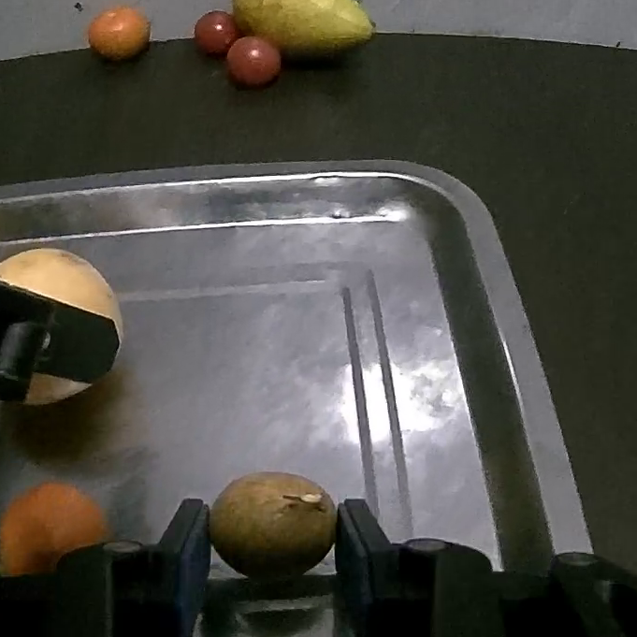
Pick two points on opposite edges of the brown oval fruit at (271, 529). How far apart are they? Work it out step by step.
Physical size ≈ 2.3 cm
Opposite edges: (269, 583), (275, 473)
Apparent size = √((275 - 269)² + (583 - 473)²) = 110 px
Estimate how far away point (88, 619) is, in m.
0.075
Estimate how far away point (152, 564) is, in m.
0.100
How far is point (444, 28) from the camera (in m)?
0.344
